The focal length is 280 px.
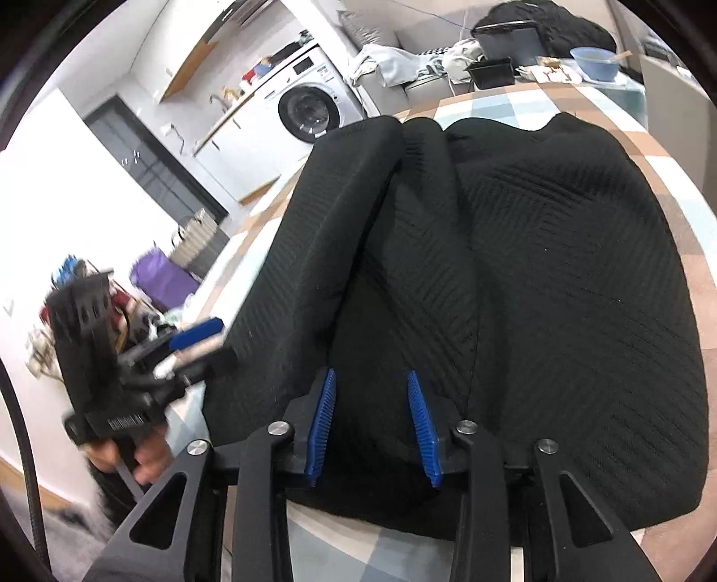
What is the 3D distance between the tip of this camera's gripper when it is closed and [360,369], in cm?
1.2

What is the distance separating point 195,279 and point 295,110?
1466 mm

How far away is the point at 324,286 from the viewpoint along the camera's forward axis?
0.155m

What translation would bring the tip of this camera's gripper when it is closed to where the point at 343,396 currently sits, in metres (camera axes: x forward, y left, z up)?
(0.003, 0.014, -0.008)

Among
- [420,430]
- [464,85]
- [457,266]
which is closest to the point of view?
[420,430]

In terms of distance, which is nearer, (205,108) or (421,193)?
(421,193)

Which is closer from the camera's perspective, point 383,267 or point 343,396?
point 343,396

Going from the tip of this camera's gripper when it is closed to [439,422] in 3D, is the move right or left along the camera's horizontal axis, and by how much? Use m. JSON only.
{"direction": "right", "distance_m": 0.021}

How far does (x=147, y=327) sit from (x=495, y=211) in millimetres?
1664

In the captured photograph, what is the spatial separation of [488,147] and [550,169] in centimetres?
7.8

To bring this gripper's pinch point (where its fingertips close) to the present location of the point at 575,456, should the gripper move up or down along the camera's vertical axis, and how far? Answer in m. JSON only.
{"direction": "down", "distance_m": 0.026}

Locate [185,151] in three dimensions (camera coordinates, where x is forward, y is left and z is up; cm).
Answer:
(223.8, 210.7, 178.1)

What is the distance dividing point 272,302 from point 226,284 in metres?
0.266

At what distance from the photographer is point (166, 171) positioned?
2.132 metres

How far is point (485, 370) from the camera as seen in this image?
11.7 centimetres

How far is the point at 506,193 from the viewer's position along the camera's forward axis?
16.5 centimetres

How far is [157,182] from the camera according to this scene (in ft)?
6.861

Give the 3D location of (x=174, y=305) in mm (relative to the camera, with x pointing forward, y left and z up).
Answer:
(1325, 1150, 11)

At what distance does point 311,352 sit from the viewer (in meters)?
0.142

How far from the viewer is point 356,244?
0.167 m

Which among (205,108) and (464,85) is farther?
(205,108)

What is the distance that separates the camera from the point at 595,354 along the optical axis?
0.094m

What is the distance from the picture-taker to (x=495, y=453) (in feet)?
0.199

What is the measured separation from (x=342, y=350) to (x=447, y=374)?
0.058 meters

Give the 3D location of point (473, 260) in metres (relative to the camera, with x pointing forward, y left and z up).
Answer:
(0.151, -0.061, 0.027)

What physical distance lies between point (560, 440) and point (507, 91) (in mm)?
533

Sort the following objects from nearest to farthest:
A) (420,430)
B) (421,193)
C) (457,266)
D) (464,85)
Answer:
(420,430)
(457,266)
(421,193)
(464,85)
